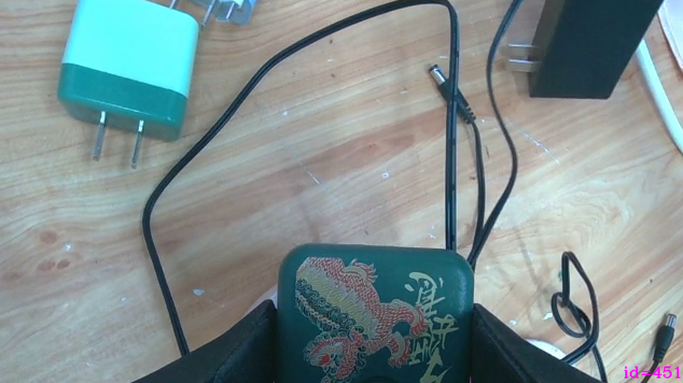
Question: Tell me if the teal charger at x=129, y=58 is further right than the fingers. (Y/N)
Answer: N

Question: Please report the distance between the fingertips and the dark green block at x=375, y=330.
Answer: approximately 23 millimeters

